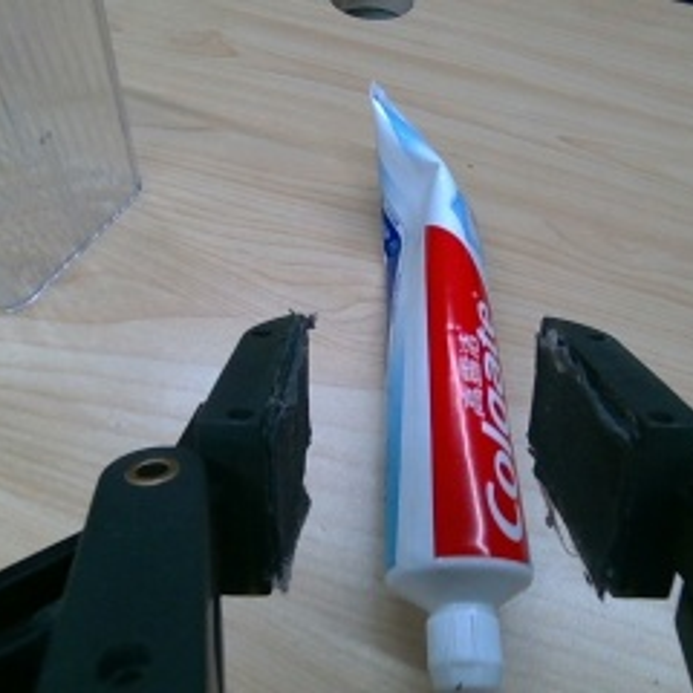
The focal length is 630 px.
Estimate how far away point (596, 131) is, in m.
0.307
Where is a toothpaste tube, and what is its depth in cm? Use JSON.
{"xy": [460, 570], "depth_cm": 14.6}
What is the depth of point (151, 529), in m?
0.061
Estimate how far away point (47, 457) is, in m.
0.194
